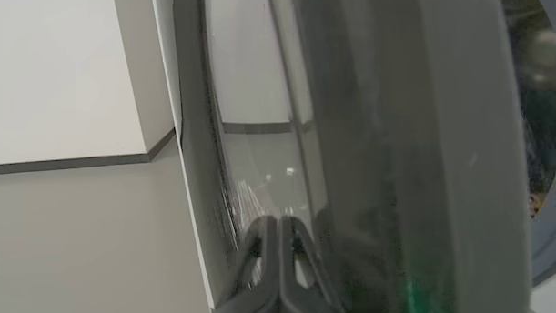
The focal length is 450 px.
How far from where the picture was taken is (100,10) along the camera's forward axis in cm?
137.3

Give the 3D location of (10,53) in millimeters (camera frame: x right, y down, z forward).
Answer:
(-883, -341, 1429)

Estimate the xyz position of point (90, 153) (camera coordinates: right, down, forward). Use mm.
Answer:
(-655, -9, 1534)

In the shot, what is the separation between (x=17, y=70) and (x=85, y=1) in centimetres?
34.4

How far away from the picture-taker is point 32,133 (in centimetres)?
151.6

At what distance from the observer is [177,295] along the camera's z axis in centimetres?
82.5

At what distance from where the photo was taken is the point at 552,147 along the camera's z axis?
0.784 ft

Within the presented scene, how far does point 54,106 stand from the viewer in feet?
4.882

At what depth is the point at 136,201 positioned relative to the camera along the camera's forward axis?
48.23 inches

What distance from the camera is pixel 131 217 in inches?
44.57

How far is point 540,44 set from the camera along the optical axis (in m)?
0.224

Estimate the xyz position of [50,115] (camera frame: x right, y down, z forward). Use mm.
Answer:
(-780, -141, 1497)

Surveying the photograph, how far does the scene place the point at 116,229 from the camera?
1085mm
